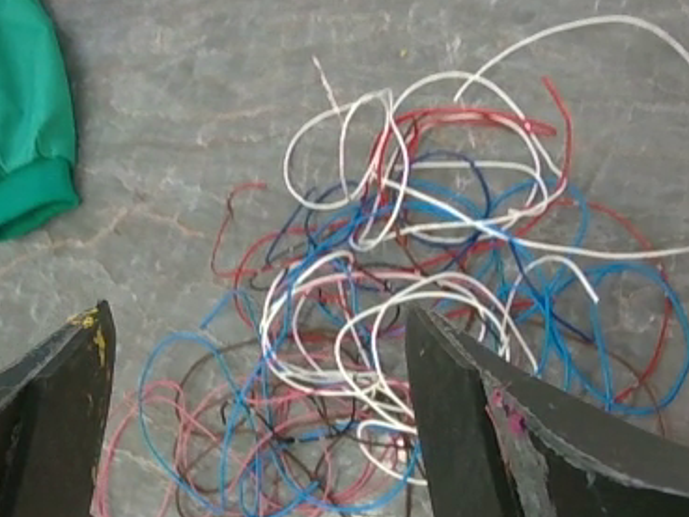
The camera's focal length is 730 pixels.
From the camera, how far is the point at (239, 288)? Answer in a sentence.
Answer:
The point at (239, 288) sits 45.9 cm from the camera.
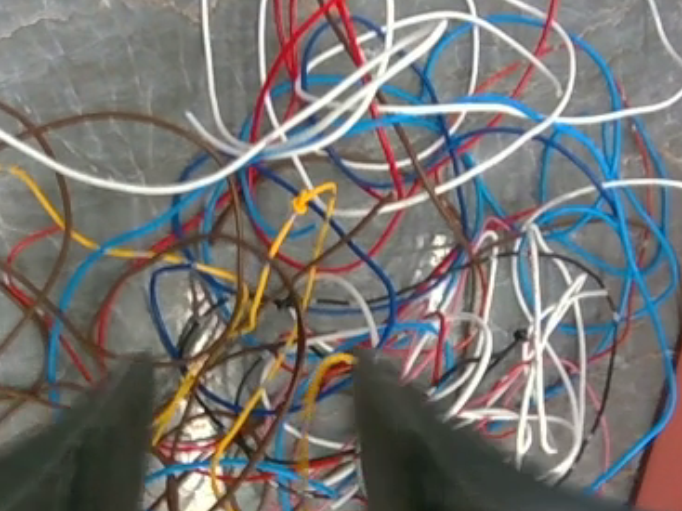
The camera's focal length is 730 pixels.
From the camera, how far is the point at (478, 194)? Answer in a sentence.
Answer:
The point at (478, 194) sits 28.4 cm from the camera.
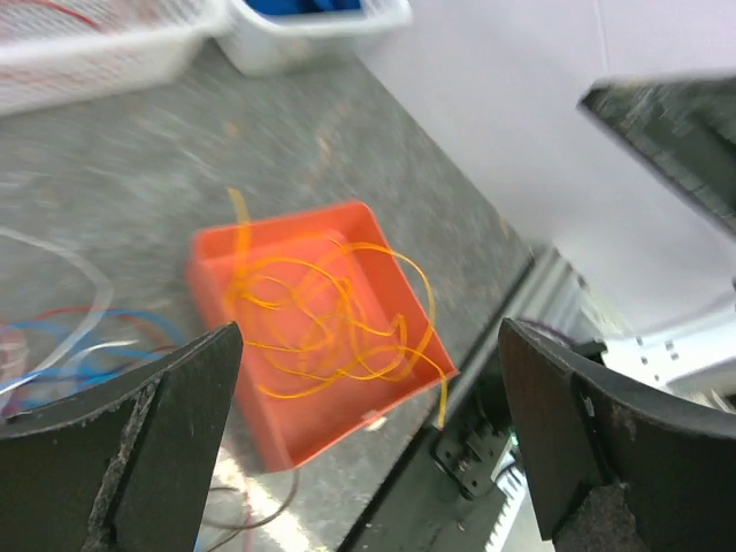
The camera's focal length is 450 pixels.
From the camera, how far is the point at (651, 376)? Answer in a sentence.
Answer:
The point at (651, 376) sits 39.8 cm from the camera.
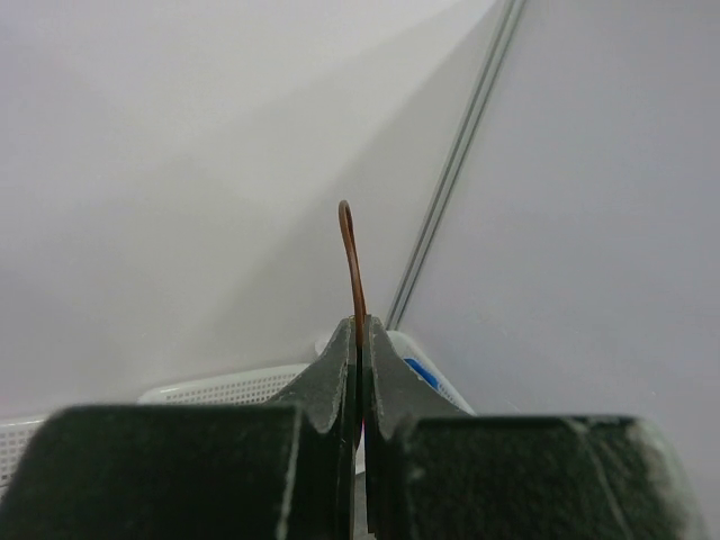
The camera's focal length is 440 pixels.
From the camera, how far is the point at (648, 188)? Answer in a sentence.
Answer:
The point at (648, 188) sits 68.1 cm from the camera.
